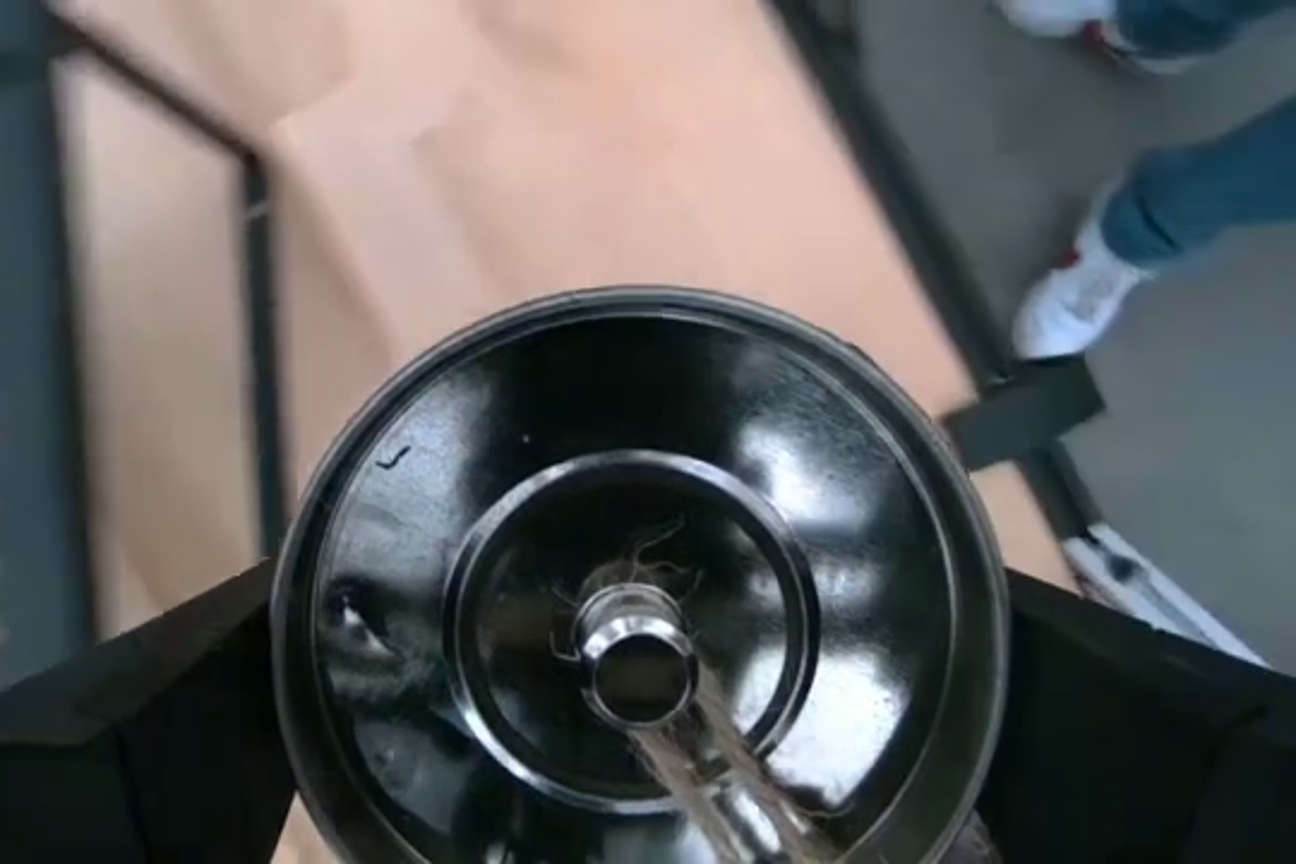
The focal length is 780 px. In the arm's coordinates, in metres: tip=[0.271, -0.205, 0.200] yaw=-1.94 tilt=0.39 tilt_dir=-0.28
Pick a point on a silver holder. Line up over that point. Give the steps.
Silver holder: at (637, 589)
Where the gripper would land: (625, 574)
Offset right in the picture ≈ 0.000 m
Offset up in the picture ≈ 0.002 m
Picture right, in the arm's axes = (cos(yaw), sin(yaw)) = (cos(-1.94), sin(-1.94)) = (-0.361, -0.933)
Picture up, in the arm's axes = (-sin(yaw), cos(yaw)) = (0.933, -0.361)
Move = offset right × picture right + offset up × picture up = 0.000 × (-0.361, -0.933) + 0.002 × (0.933, -0.361) = (0.002, -0.001) m
Target = tip + move = (0.271, -0.205) + (0.002, -0.001) = (0.273, -0.206) m
Distance to move = √(0.002² + (-0.001)²) = 0.002 m
Already lined up (within 0.02 m)? 0.002 < 0.02, so yes
